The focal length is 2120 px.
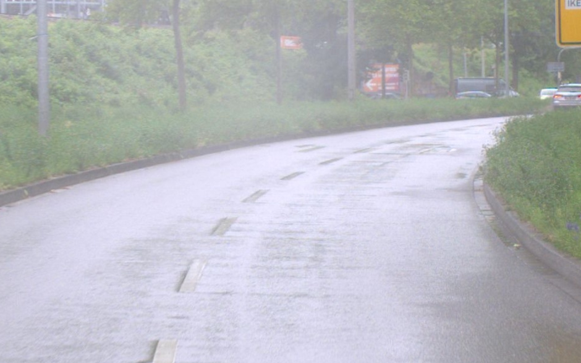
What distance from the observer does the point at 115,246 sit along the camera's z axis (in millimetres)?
19494

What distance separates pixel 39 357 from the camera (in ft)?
38.4

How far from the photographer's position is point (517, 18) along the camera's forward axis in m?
42.1

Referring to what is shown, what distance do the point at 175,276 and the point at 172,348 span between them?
490cm

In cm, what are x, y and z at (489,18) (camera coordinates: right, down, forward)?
(394, -319, 4207)

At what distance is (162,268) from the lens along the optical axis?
685 inches

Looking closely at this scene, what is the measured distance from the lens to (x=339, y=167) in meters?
42.4

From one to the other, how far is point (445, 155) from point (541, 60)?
2636 millimetres

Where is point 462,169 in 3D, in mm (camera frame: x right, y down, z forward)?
(3403, -241, 42245)

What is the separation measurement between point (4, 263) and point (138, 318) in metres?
4.07

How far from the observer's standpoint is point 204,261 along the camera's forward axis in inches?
720

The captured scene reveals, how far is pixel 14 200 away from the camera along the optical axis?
25641 mm

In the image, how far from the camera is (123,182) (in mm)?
31021

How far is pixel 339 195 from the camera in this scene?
4239 centimetres

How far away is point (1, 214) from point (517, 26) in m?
20.2

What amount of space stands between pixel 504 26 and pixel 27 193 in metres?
17.7

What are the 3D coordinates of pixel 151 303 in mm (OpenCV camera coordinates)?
(-975, 852, 14813)

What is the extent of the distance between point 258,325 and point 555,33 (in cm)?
2915
